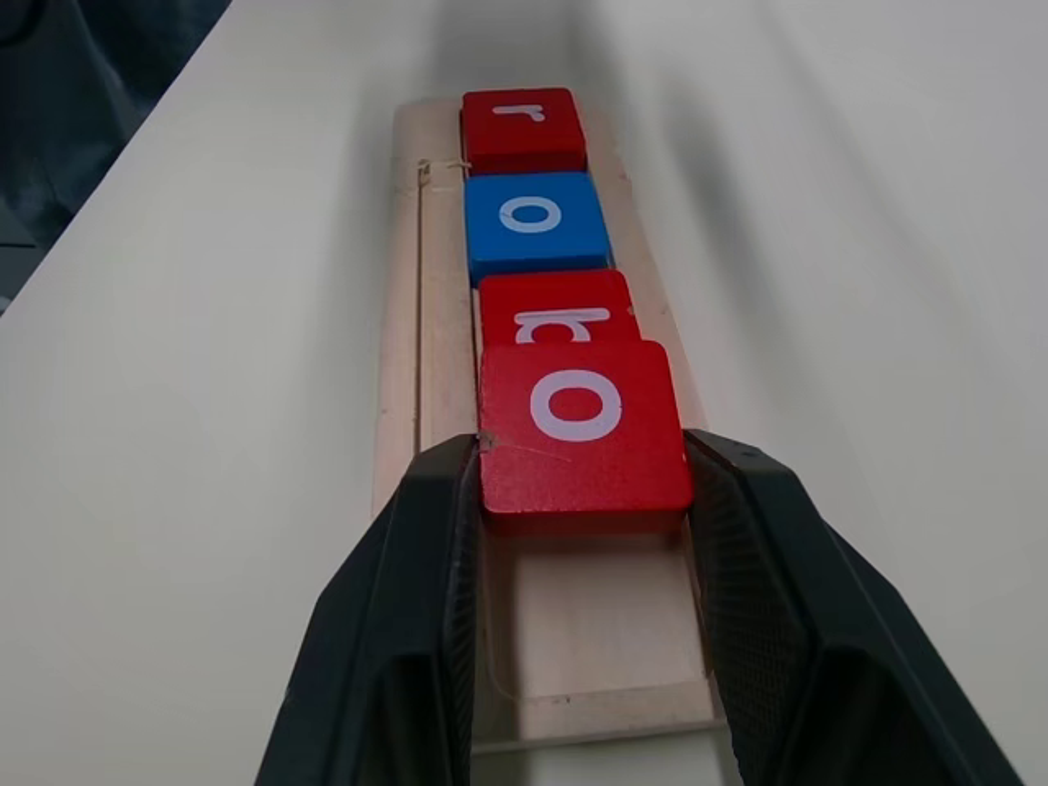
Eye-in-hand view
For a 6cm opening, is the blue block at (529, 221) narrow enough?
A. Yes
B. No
A
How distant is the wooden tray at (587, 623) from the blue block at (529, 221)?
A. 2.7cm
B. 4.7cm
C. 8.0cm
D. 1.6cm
C
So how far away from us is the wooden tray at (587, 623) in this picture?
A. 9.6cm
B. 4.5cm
A
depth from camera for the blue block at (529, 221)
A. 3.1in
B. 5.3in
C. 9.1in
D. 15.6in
B
